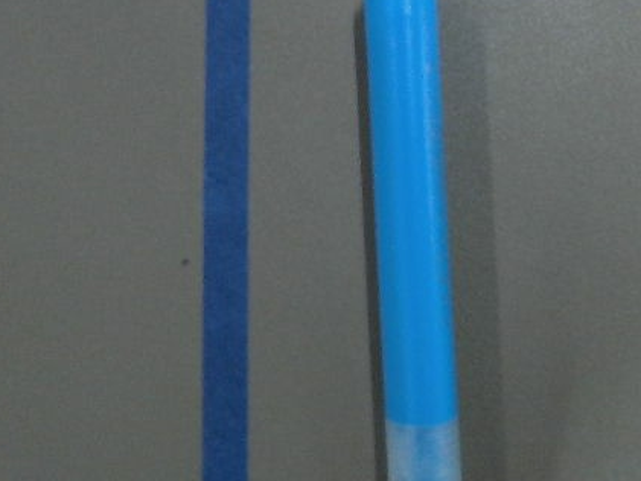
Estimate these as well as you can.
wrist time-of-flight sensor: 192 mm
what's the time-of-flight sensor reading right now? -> 192 mm
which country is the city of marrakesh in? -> marrakesh is in morocco.
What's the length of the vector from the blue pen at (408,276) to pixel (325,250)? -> 2 centimeters.
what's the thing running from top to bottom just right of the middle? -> it's a bright blue, pen-like cylinder with a paler section at the bottom.
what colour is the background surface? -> the surface is grey.
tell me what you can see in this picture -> a bright blue, pen-like cylinder lies on a plain grey surface, with a straight dark blue stripe to its left and a tiny dark speck beside the stripe.
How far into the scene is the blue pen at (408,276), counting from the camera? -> 14 centimeters.
